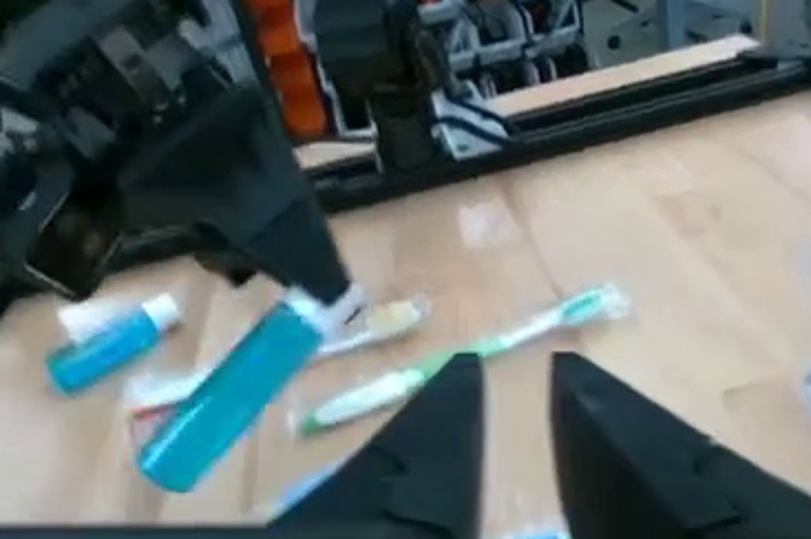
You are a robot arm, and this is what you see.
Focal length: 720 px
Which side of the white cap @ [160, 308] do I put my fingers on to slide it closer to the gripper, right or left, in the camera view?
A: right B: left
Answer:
B: left
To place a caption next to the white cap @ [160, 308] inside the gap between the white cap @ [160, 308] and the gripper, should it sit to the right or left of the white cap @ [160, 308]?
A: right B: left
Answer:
A: right
